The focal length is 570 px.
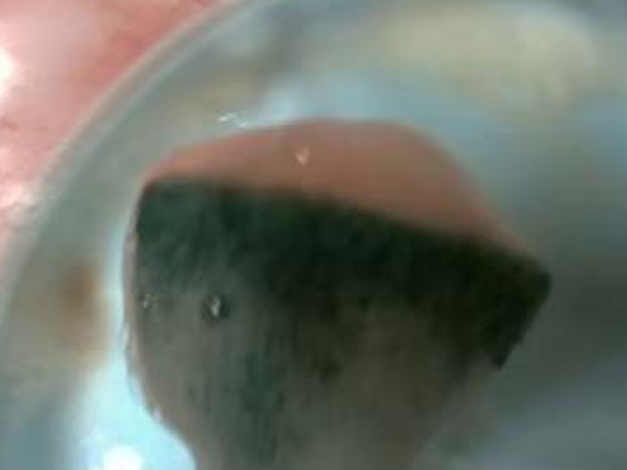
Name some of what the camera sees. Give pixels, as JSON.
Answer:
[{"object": "sponge", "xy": [319, 323]}]

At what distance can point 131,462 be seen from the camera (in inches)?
4.38

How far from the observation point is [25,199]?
10.9 centimetres

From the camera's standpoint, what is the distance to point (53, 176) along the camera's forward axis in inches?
4.25

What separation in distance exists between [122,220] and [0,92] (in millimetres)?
34

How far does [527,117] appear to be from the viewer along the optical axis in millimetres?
119

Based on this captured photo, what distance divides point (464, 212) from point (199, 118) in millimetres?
57

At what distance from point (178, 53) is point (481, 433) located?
0.333ft

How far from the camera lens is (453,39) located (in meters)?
0.114

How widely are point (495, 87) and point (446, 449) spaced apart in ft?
0.255

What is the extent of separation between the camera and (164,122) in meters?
0.107

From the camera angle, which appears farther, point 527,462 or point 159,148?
point 527,462

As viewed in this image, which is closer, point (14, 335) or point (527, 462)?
point (14, 335)

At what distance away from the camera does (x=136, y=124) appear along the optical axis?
10.7 centimetres

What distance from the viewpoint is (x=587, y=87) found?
0.119m

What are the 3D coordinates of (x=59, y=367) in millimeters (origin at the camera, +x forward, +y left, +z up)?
(109, 49, -25)

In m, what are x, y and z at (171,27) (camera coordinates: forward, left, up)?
(0.108, 0.027, 0.040)
